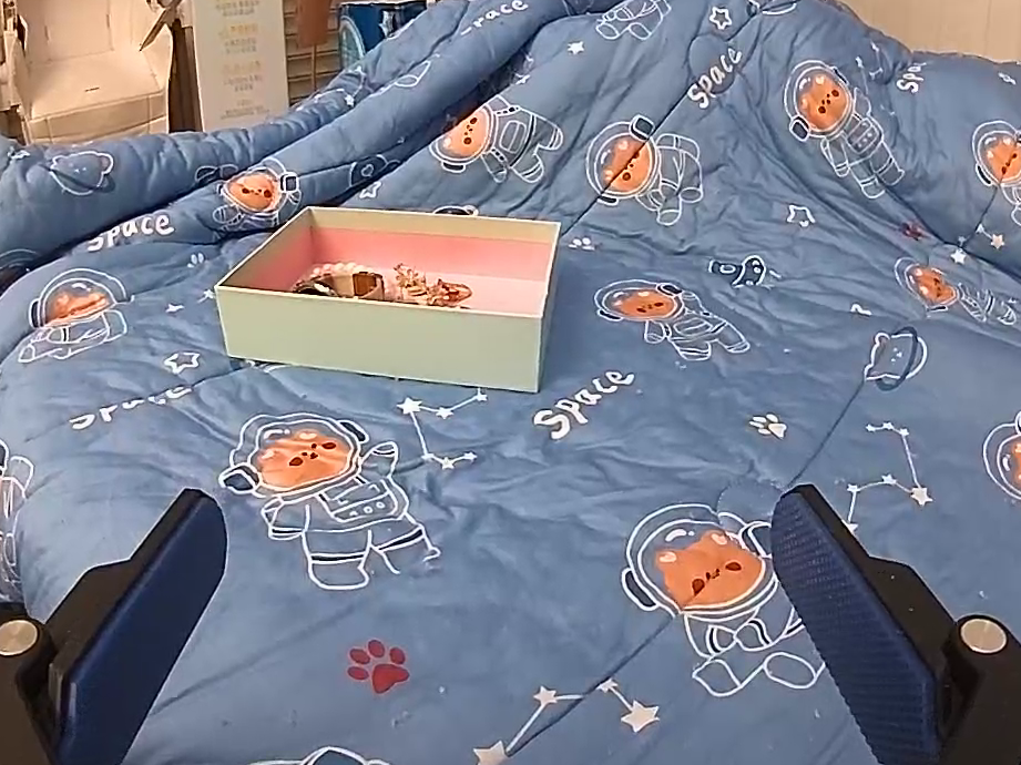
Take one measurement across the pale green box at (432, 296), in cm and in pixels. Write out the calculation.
Actual size ≈ 21.9 cm
Edges: (227, 275), (548, 308)
Size in pixels = √((548 − 227)² + (308 − 275)²) = 323 px
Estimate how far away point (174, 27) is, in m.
1.30
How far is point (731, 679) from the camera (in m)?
0.21
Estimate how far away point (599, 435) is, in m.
0.35
